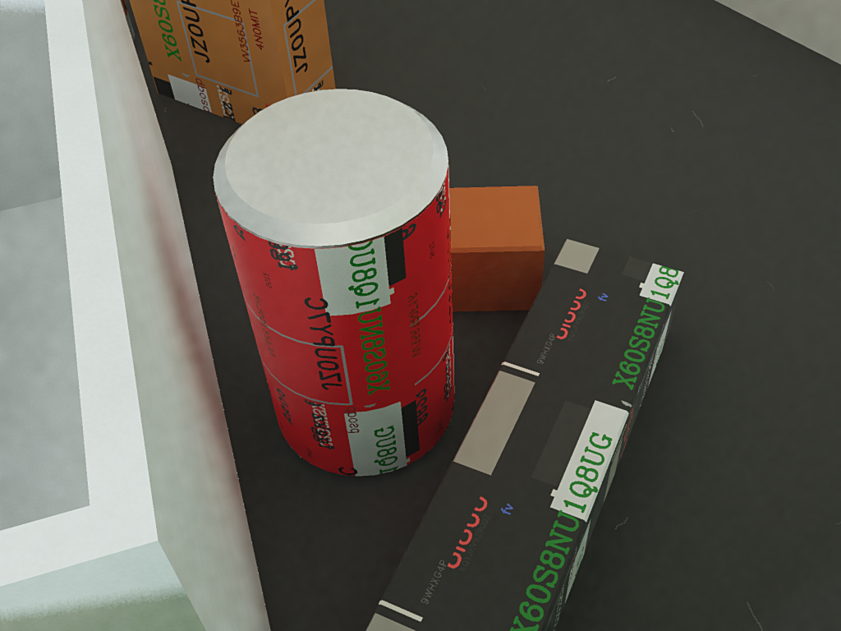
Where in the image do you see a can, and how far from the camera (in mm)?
(346, 274), 252 mm

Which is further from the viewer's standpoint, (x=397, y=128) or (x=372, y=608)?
(x=372, y=608)

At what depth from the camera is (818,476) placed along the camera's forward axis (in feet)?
1.07

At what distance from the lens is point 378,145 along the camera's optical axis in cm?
26.3

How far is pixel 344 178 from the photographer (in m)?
0.26

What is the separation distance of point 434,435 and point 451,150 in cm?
16.9

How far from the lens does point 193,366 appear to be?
27.0 cm

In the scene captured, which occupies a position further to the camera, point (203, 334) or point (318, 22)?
point (318, 22)

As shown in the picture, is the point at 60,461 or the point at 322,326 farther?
the point at 60,461

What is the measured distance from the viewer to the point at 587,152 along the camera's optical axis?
0.45 metres

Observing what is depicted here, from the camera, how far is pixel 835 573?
304mm

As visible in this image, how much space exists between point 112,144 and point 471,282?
18.3 cm

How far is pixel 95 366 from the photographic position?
0.15 m

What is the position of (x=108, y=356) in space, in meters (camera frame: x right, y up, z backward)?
(-0.051, -0.007, -0.154)

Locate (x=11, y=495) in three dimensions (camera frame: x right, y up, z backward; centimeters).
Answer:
(-14.3, -6.3, -33.1)

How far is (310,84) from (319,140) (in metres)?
0.20

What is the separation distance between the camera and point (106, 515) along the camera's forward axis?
5.31 inches

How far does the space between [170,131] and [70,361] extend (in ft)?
0.48
